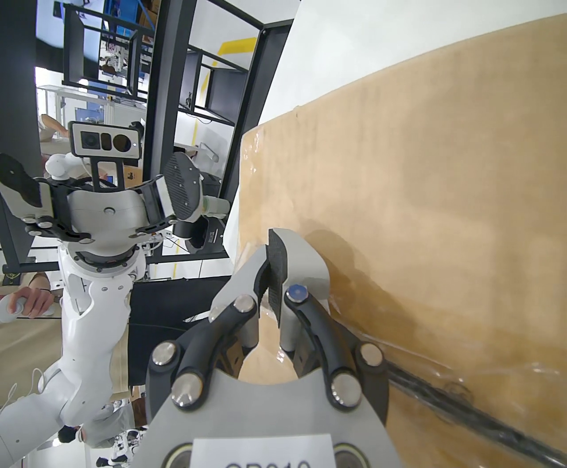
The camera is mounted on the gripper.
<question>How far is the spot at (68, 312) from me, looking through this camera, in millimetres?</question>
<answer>302 millimetres.</answer>
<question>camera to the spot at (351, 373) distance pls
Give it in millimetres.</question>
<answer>62 millimetres.</answer>
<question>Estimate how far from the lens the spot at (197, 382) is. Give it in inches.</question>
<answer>2.2 inches.</answer>
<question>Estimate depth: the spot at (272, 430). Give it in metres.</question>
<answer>0.053 metres.</answer>
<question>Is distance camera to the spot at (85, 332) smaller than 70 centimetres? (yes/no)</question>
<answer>Yes.</answer>
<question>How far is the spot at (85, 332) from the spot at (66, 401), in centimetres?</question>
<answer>15.8 centimetres.</answer>
